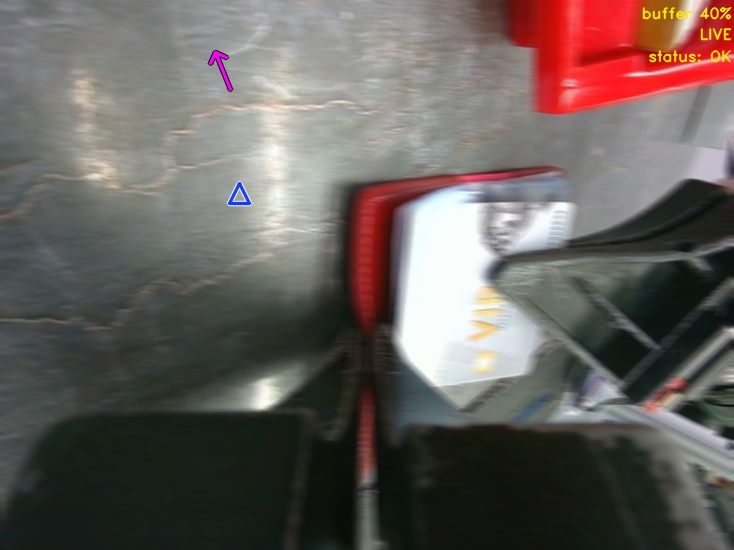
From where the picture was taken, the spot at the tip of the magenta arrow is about 8.6cm away.
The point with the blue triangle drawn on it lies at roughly 10.1cm from the camera.
